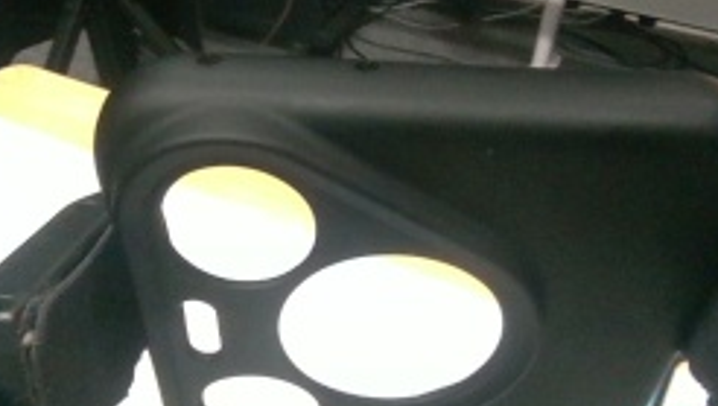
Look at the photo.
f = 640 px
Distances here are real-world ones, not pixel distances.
> Can you estimate how far the spot at pixel (121, 261) is from the spot at pixel (342, 71)? Tell me briefly.
I get 1.6 inches.
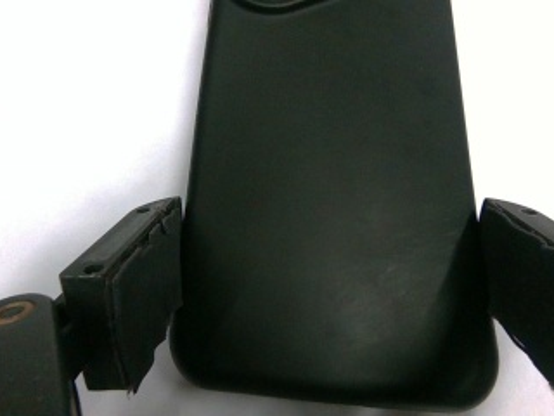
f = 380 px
> Can you estimate how far the spot at pixel (122, 136) is from the spot at pixel (497, 49)? Tell me briefly.
I get 5.5 inches.
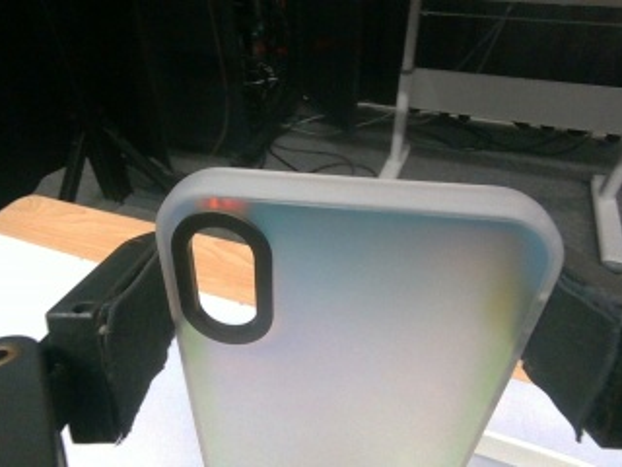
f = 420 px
> Can you estimate how far the frosted case at (370, 329) is from the spot at pixel (436, 104)? Tell me briefly.
I get 62.9 inches.
